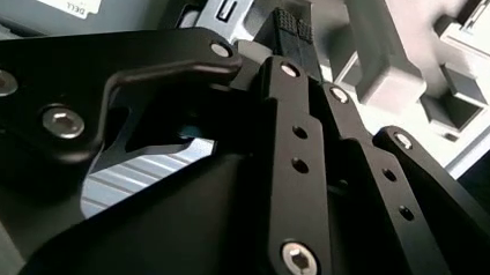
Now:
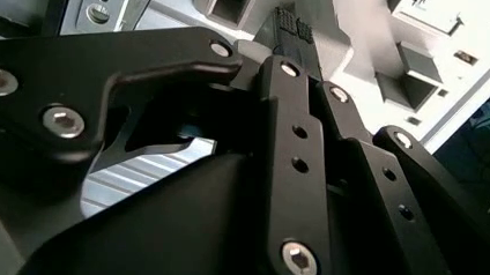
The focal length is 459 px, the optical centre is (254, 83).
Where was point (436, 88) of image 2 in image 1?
[479, 108]
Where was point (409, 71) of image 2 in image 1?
[455, 92]
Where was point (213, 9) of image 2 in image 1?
hidden
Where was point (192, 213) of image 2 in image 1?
on the gripper
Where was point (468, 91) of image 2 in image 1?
out of view
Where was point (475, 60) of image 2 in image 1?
out of view
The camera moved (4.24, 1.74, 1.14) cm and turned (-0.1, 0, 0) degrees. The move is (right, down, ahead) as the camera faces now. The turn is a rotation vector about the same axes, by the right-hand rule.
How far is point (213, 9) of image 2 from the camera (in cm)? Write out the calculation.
In image 1: hidden, so can't triangulate
Estimated depth ≈ 34.1 cm
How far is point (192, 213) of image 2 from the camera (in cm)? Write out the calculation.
In image 1: it moves with the camera, so can't triangulate
Estimated depth ≈ 7.3 cm
